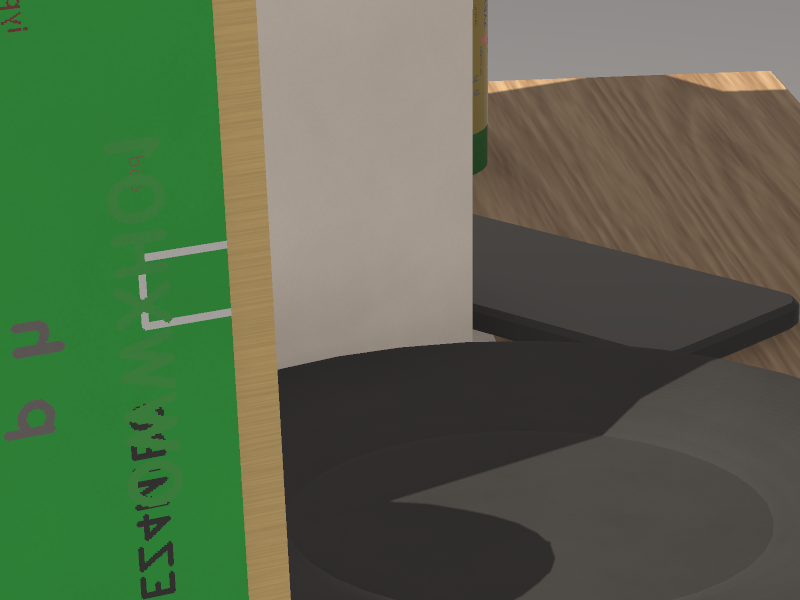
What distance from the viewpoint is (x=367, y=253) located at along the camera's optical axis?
0.975 meters

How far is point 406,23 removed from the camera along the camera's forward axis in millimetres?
962

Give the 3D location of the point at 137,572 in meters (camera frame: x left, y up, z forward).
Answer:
(0.049, -0.051, 0.630)

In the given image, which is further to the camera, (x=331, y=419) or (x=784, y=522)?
(x=331, y=419)

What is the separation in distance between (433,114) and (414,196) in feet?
0.081

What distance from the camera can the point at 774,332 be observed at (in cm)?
102.1

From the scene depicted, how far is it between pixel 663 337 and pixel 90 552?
40.0 cm

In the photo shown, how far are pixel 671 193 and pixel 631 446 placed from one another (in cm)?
26.0

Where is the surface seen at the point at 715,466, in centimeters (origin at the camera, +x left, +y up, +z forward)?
(-8.5, -4.5, 91.0)

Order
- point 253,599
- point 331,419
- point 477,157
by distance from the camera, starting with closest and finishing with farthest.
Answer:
point 253,599
point 331,419
point 477,157

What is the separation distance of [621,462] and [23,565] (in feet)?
1.058

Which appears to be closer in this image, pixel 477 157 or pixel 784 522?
pixel 784 522

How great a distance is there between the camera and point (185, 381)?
2.055ft

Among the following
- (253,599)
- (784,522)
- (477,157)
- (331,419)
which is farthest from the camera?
(477,157)

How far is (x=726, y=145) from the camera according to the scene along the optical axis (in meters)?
1.228

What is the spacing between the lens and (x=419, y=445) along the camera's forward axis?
927 mm

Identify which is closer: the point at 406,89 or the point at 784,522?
the point at 784,522

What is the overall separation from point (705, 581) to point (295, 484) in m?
0.122

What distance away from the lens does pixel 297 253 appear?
3.142 feet

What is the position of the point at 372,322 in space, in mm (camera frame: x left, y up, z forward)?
(8, -7, 982)

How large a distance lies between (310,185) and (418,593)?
0.543 feet

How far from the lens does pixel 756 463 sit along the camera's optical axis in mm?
906

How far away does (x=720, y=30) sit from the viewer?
514.2 cm
